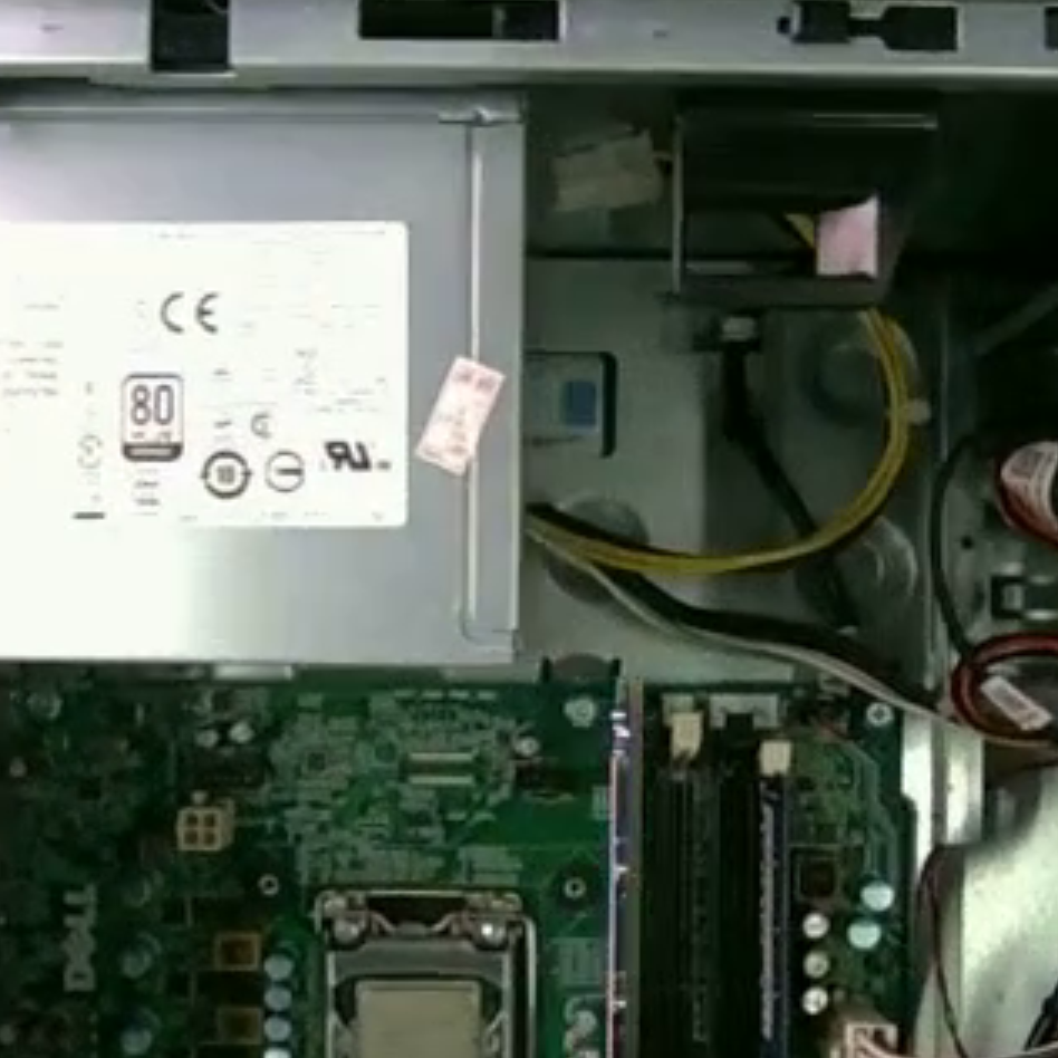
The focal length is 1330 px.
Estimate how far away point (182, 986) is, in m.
0.324
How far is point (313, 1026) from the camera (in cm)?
32.2
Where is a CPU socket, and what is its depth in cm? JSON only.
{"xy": [423, 965], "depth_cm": 31.9}
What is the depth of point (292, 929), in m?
0.324
